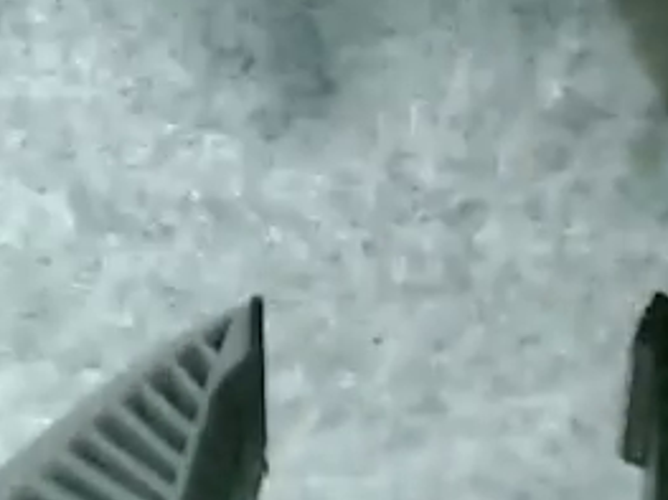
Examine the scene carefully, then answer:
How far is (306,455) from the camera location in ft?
0.633

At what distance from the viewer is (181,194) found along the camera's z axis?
154mm

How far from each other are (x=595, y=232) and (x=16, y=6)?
0.084 m

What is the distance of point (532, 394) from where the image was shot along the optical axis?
18.6 centimetres

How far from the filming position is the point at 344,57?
0.466ft

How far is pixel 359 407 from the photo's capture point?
0.608 feet

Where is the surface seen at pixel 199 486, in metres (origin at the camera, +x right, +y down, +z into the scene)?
(-0.012, 0.020, 0.104)

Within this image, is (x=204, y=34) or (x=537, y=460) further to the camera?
(x=537, y=460)

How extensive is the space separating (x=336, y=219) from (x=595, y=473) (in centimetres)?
7.5

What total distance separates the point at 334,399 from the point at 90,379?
37 millimetres

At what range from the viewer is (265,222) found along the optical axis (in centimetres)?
15.8

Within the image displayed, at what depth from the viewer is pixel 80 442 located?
4.13 inches

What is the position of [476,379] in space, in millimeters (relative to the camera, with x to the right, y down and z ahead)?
(22, 20, 183)

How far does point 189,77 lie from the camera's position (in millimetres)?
142

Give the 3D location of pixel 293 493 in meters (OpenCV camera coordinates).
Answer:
(-0.007, 0.041, 0.200)

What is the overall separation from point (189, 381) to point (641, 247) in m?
0.079

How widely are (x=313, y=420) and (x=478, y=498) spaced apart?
37mm

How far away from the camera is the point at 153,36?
0.454ft

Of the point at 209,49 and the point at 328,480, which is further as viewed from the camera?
the point at 328,480
